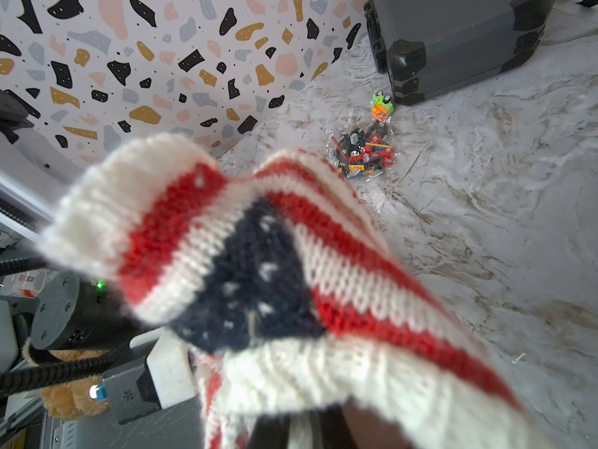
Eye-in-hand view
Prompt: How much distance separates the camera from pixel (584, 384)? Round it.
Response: 26 cm.

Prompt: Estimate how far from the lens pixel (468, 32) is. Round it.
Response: 36 cm.

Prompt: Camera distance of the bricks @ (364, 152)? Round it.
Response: 45 cm.

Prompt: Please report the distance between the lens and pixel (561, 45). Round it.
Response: 39 cm.

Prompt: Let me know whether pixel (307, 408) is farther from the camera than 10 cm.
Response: No.

